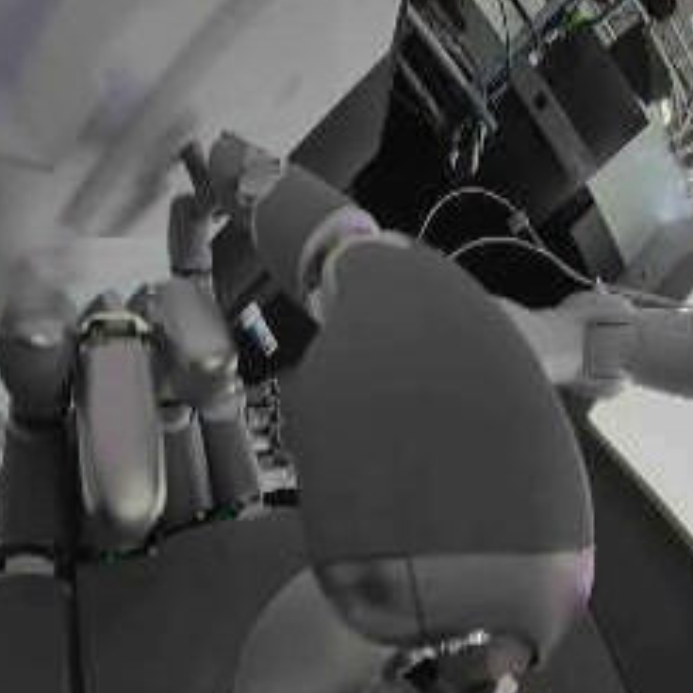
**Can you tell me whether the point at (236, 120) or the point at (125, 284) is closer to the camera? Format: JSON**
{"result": "point at (236, 120)"}

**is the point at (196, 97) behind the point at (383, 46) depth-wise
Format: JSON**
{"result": false}

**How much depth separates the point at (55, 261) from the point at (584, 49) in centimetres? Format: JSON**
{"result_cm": 79.1}

